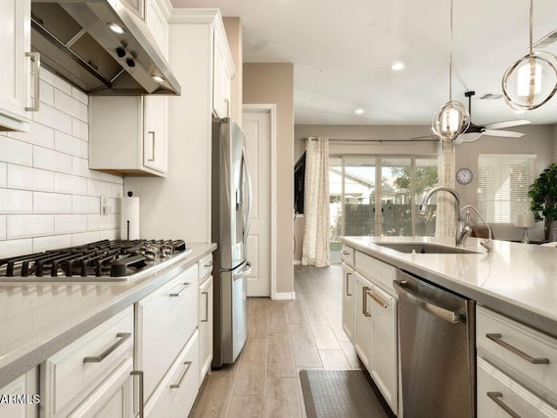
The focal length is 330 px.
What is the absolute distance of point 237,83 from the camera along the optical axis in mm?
3320

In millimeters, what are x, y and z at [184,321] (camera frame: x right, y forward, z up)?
(-428, 1494, -513)

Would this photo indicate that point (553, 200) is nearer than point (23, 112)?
No

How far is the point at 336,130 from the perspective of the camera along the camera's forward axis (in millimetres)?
7072

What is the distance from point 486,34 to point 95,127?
385 cm

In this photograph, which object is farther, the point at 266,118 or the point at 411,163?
the point at 411,163

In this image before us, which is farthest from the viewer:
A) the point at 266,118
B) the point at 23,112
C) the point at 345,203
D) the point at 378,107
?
the point at 345,203

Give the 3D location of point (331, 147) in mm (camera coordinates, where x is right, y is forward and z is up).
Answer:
(1137, 7007, 1325)

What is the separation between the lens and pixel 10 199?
49.1 inches

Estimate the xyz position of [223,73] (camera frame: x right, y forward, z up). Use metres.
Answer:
(-0.46, 2.77, 1.14)

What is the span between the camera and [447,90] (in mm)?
5003

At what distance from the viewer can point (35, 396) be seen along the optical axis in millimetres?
583

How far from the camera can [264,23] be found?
10.8 ft

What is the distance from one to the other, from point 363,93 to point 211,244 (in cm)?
416

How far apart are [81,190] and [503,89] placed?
2.38 metres

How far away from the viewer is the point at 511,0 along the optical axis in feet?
9.42

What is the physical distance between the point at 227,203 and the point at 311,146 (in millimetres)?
4888

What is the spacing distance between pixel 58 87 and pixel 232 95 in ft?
6.33

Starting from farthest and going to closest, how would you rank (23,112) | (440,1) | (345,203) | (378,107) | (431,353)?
1. (345,203)
2. (378,107)
3. (440,1)
4. (431,353)
5. (23,112)

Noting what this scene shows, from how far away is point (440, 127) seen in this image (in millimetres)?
2909

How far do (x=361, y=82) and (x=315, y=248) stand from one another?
3276 millimetres

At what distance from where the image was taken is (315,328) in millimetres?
3015

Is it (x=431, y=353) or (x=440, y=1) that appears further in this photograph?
(x=440, y=1)
